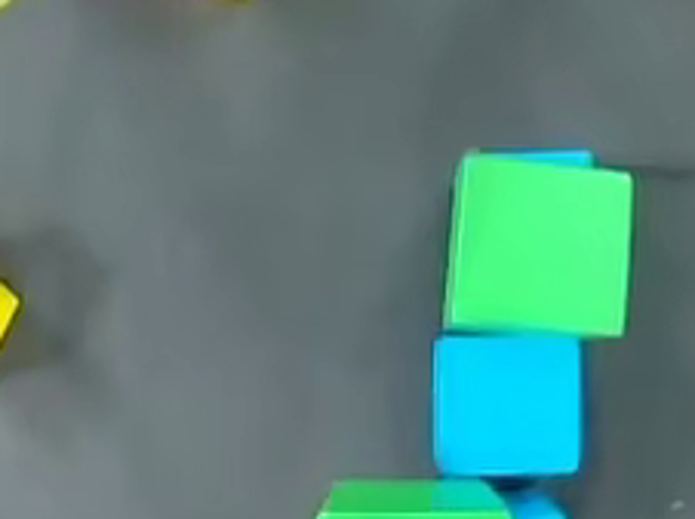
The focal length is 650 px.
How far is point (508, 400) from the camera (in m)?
0.136
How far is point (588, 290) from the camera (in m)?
0.110
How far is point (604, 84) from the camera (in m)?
0.174
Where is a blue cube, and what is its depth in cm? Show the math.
Position in the image: (502, 388)
Edge pixels: (435, 406), (582, 406)
Span in the image = 582 − 435 = 147 px
Real span ≈ 3.2 cm
Depth = focal length × real span / span in the image = 650 × 3.2 / 147 = 14.1 cm
